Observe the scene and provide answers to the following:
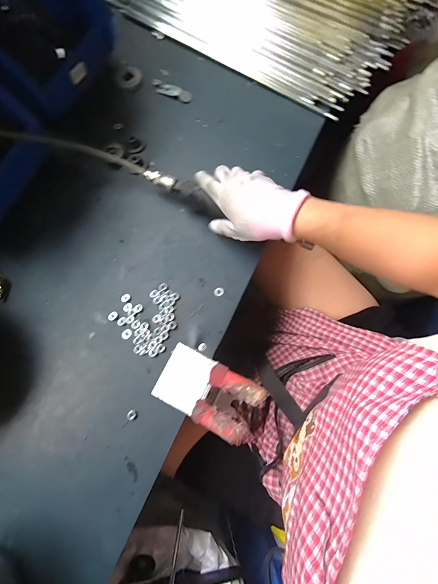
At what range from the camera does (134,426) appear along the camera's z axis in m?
0.365

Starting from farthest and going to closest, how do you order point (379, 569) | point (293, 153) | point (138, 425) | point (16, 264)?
1. point (293, 153)
2. point (16, 264)
3. point (138, 425)
4. point (379, 569)

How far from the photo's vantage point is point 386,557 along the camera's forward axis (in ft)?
0.565

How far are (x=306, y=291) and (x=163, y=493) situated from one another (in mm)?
464

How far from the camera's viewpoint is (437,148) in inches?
15.37

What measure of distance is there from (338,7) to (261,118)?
0.250 m

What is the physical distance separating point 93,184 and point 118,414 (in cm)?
35.1

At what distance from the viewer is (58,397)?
1.227 feet

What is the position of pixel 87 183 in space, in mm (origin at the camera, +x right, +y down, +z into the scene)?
(-211, -173, 447)

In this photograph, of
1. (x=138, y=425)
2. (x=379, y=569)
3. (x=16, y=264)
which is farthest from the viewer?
(x=16, y=264)

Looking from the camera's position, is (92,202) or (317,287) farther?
(317,287)

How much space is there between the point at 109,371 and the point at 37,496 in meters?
0.164

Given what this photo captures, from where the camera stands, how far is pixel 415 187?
0.412 metres

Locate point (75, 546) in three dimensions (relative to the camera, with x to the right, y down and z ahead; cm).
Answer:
(-17.5, 31.1, 34.1)

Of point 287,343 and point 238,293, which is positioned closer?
point 238,293

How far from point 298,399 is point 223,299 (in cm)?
18.0

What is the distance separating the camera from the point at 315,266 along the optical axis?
498 mm

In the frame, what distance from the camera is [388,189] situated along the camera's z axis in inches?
17.69

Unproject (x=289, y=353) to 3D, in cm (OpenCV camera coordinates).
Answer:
(12.5, 10.9, 50.0)

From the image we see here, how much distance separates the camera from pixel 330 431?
0.845 ft

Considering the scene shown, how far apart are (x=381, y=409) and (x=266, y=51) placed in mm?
586

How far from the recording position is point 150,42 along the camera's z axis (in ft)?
1.709
